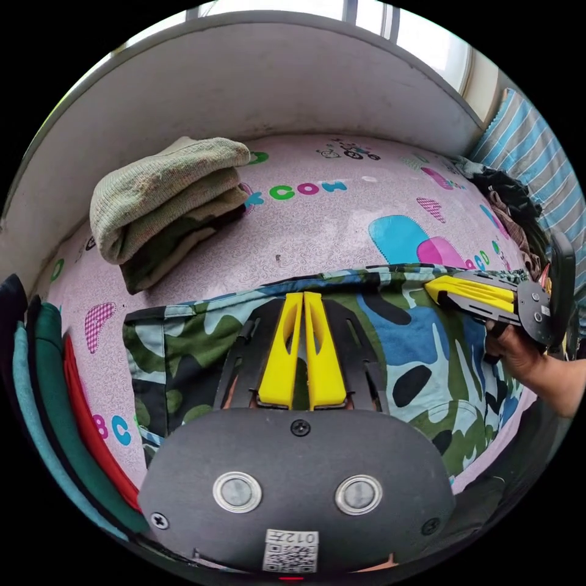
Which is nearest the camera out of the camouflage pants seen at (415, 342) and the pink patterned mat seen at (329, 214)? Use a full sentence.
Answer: Of the camouflage pants seen at (415, 342) and the pink patterned mat seen at (329, 214), the camera is closer to the camouflage pants.
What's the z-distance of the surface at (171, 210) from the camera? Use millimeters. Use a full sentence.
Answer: From where the picture was taken, the surface at (171, 210) is about 160 mm away.
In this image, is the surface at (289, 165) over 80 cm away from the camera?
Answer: no
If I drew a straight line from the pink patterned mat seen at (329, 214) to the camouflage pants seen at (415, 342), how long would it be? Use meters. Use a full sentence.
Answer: A straight line from the pink patterned mat seen at (329, 214) to the camouflage pants seen at (415, 342) would be 0.232 m long.
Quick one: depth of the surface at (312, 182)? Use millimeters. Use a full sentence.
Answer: The surface at (312, 182) has a depth from the camera of 302 mm.
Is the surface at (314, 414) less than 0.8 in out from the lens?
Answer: no
